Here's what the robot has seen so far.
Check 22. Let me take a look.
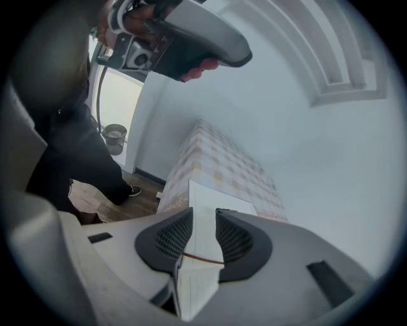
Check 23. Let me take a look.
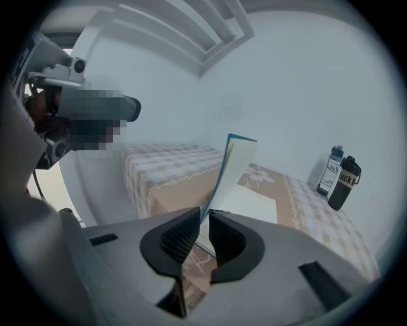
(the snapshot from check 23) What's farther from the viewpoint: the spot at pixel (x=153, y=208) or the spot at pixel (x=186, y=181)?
spot at pixel (x=186, y=181)
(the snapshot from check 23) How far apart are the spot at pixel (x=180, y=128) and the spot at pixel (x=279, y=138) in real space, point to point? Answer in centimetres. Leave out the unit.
79.4
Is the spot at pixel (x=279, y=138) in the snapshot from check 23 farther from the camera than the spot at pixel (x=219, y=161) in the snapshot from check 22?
yes
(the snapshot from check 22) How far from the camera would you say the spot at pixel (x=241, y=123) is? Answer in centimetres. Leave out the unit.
63.1
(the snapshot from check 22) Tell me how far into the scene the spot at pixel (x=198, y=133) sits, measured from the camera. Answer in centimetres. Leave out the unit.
40.0
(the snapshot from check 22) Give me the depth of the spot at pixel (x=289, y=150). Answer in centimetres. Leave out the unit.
58.6
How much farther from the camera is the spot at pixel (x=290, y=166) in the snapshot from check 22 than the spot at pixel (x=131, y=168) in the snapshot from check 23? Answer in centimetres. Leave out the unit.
22.6
